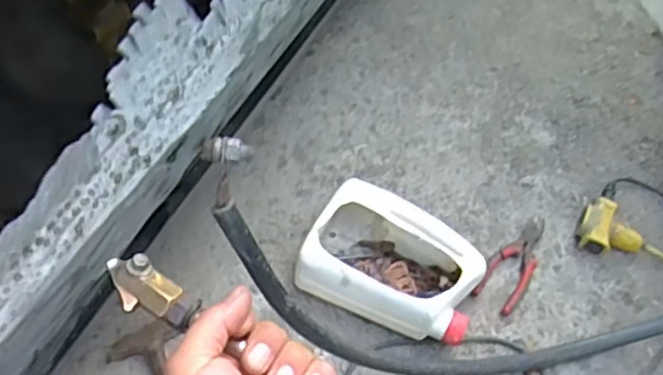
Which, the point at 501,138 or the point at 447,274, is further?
the point at 501,138

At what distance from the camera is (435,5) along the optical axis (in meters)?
1.346

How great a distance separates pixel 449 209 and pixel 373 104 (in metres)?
0.243

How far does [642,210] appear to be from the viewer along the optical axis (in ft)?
3.475

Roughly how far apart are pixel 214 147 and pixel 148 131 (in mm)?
108

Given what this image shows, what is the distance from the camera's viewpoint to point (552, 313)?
3.068ft

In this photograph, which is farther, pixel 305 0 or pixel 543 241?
pixel 543 241

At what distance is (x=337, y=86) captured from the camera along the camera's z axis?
1.184m

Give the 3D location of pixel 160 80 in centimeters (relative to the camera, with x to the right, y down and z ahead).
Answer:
(-11.9, -7.5, 47.6)

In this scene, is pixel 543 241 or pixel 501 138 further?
pixel 501 138

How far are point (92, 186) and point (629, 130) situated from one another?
99.4 centimetres

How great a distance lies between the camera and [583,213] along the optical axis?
3.375 feet

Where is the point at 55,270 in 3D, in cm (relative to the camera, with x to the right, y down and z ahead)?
(-17.2, 5.2, 42.5)

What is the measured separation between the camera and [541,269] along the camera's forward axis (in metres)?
0.977

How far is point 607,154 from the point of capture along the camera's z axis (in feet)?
3.686

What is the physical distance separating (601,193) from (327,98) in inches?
18.42

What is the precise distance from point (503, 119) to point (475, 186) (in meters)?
0.165

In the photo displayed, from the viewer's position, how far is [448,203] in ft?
3.409

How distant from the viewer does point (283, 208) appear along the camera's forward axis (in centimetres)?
100.2

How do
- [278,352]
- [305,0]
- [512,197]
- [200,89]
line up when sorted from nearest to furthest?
[278,352]
[200,89]
[305,0]
[512,197]

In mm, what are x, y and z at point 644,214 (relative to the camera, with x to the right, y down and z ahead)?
(485, 42, 1057)

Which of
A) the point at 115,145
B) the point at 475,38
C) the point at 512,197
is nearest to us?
the point at 115,145

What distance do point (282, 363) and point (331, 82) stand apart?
840 millimetres
